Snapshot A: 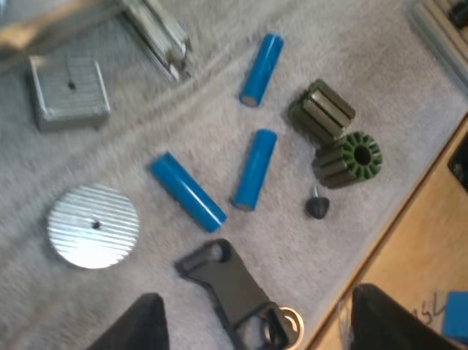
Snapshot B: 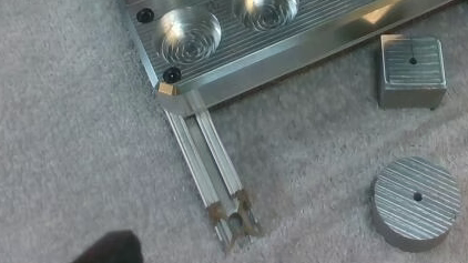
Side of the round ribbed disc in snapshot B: right.
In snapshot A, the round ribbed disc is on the left.
